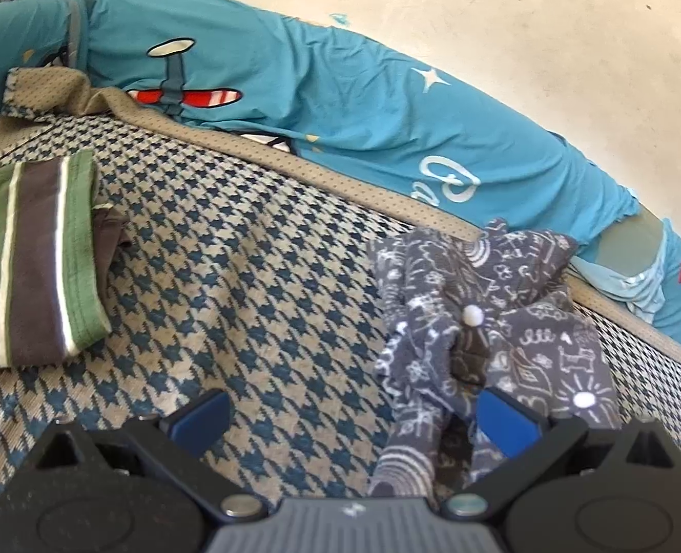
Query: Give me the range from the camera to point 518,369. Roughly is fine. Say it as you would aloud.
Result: two hundred twenty-nine millimetres
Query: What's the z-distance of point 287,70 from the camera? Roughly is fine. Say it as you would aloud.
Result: three hundred ninety-eight millimetres
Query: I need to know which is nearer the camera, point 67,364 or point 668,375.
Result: point 67,364
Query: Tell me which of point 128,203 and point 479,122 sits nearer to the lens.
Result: point 128,203
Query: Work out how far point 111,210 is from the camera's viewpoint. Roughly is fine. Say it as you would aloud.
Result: two hundred forty-six millimetres
